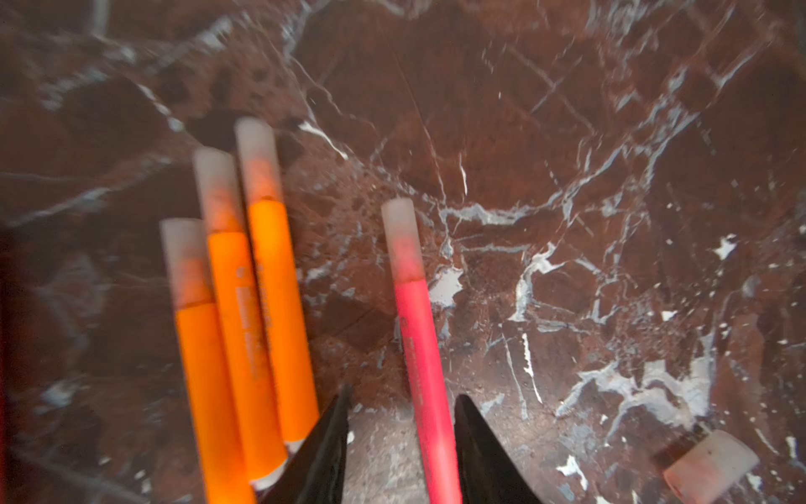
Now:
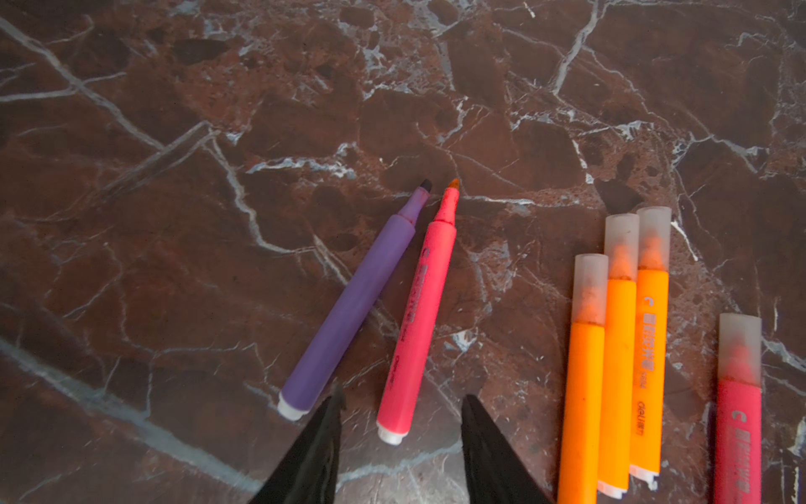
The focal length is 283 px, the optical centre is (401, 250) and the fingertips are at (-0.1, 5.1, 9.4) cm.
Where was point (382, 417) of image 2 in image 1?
out of view
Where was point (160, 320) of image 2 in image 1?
out of view
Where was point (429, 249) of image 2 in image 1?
out of view
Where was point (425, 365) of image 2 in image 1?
[19, 445]
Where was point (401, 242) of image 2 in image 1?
out of view
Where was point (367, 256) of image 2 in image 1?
out of view
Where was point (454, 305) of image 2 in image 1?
[34, 359]
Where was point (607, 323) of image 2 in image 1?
[213, 294]
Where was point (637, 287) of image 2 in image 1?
[245, 233]
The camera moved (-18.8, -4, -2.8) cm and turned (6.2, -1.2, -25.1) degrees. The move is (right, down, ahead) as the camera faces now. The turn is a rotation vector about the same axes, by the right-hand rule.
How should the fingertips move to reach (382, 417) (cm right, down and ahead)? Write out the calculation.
Same point in image 1: out of view, so can't triangulate
Depth by eye ≈ 12.8 cm
Right of the camera ≈ -0.9 cm
Down from the camera ≈ 7.1 cm
Offset = (right, down, depth) - fingertips = (-0.9, 7.1, 12.8) - (-0.1, 5.1, 9.4) = (-0.8, 2.0, 3.4) cm
Would the fingertips close on that exact spot? no
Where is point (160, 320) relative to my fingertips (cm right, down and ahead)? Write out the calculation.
Same point in image 1: out of view, so can't triangulate
Depth by eye ≈ 13.1 cm
Right of the camera ≈ -11.2 cm
Down from the camera ≈ 3.0 cm
Offset = (right, down, depth) - fingertips = (-11.2, 3.0, 13.1) - (-0.1, 5.1, 9.4) = (-11.1, -2.1, 3.7) cm
Would the fingertips close on that exact spot? no
